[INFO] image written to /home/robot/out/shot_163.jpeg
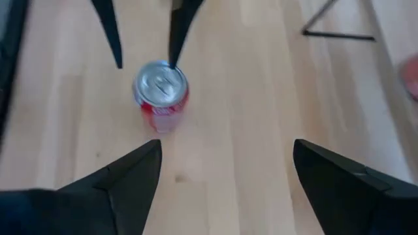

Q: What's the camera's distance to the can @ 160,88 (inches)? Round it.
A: About 9 inches
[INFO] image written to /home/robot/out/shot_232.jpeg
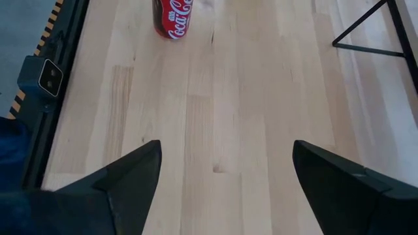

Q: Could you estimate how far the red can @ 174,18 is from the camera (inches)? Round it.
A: About 13 inches
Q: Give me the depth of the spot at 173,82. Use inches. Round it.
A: About 15 inches
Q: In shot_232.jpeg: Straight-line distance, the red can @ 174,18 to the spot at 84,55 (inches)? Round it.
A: About 6 inches
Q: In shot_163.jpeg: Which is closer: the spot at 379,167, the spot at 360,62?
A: The spot at 379,167
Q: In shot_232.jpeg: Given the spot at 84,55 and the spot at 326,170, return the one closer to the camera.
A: The spot at 326,170
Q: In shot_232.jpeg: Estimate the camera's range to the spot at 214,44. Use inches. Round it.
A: About 16 inches
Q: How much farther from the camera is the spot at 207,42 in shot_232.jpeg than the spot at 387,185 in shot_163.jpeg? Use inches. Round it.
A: 14 inches
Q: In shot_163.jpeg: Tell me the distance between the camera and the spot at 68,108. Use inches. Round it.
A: About 13 inches
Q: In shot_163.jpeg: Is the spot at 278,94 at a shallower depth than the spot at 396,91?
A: No
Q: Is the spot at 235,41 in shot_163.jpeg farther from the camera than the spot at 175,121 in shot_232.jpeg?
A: Yes
